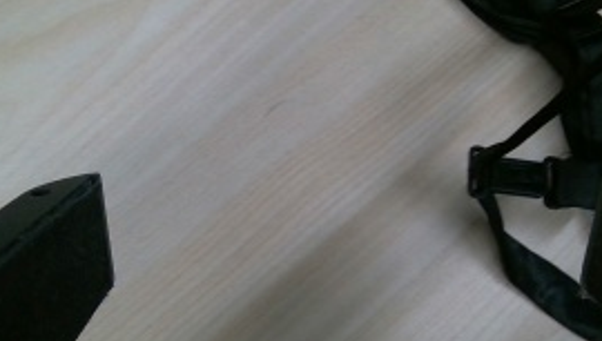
**How far is the surface at (76, 47) from me, looking through this camera? Answer in cm. No need to be exact.**
approx. 17 cm

**Estimate how far from the lens the surface at (556, 174) is. Answer in cm. No need to be exact.**
approx. 14 cm

**Depth to the surface at (558, 259), please. Answer in cm. No need to be exact.**
approx. 16 cm

